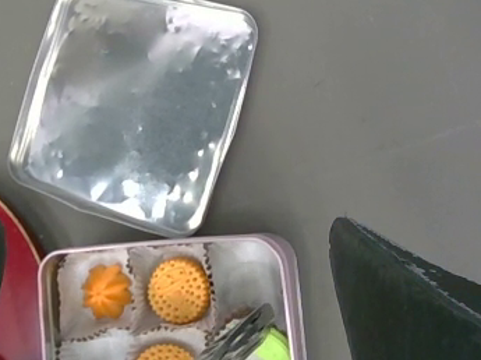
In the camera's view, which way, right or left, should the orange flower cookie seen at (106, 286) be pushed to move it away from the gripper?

Left.

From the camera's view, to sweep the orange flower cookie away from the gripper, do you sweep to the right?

No.

